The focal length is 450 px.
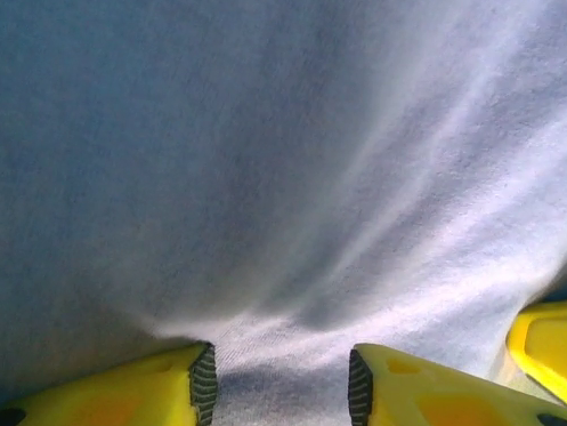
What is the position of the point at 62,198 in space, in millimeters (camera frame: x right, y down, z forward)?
(-33, -2, 65)

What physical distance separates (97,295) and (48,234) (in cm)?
1.5

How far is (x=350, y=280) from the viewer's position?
4.33 inches

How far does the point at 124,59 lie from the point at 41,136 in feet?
0.051

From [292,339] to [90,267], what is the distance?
2.18 inches

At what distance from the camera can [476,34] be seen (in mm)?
95

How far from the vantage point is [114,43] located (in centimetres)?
5.9

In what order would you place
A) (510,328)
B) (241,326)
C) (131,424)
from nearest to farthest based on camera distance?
1. (131,424)
2. (241,326)
3. (510,328)

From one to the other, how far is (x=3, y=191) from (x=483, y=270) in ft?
0.447

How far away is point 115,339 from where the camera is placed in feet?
0.265

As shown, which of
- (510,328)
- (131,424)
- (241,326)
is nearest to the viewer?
(131,424)

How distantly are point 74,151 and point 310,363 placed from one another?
8.2cm

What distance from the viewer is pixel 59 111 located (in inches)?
2.35

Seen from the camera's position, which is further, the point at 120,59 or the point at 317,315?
the point at 317,315

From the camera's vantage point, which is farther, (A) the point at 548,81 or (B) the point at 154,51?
(A) the point at 548,81

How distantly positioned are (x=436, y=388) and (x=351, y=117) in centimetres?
5.0

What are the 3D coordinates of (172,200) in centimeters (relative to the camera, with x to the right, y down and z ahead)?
(-2.0, -0.2, 7.8)

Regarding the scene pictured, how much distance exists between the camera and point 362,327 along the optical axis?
122mm

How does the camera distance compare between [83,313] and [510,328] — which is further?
[510,328]

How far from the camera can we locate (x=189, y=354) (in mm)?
82

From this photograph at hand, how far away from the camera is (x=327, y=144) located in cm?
8.6

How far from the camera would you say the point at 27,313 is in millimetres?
69

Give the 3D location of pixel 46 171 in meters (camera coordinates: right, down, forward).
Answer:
(-0.034, -0.006, 0.062)
